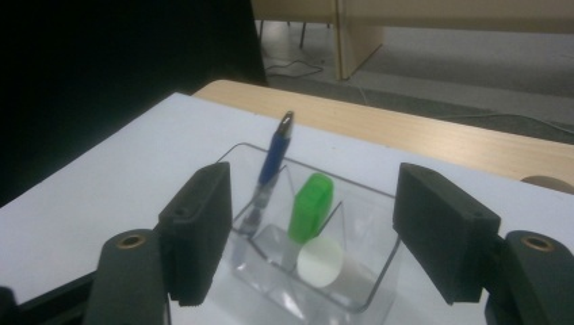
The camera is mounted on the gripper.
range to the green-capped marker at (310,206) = 0.147 m.
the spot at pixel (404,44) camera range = 2.016 m.
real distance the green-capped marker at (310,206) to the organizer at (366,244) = 0.061 m.
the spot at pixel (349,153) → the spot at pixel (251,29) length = 1.070 m.
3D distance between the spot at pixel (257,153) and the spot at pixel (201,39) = 0.952 m.
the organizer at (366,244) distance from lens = 0.185 m.
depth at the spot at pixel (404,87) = 1.636 m.
